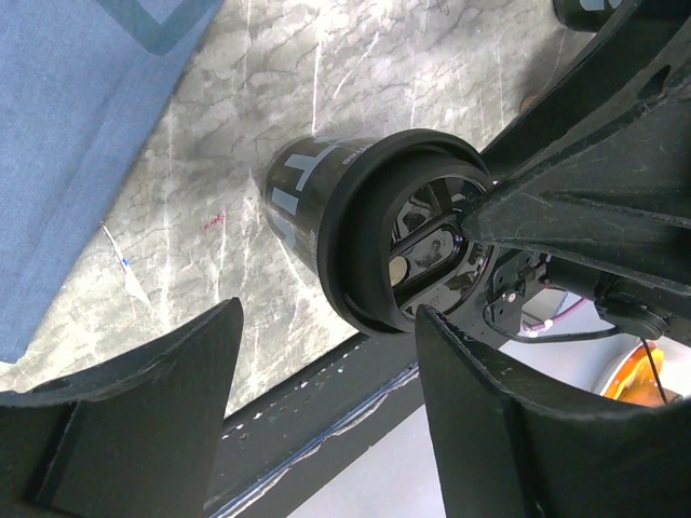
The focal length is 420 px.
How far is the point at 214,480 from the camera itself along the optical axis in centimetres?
29.2

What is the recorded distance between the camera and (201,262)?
0.761 feet

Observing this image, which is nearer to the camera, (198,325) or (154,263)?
(198,325)

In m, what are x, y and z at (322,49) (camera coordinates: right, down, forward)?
(-0.012, -0.115, 0.228)

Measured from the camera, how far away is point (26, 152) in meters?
0.165

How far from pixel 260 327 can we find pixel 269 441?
99 mm

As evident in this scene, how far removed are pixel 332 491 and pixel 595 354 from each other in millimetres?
485

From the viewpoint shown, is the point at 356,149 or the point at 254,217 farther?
the point at 254,217

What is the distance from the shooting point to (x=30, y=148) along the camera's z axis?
166 mm

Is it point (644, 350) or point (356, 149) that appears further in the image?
point (644, 350)

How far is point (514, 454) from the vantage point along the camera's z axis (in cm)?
6.4

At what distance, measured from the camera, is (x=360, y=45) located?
240 millimetres

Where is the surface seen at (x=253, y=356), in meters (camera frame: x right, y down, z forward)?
(-0.059, 0.062, 0.276)

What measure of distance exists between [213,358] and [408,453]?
1.200ft

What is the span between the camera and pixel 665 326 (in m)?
0.334

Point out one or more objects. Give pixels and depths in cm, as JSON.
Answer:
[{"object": "takeout coffee cup", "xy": [298, 188], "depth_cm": 19.5}]

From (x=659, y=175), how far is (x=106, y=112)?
201 millimetres

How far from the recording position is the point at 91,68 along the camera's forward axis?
0.170 meters
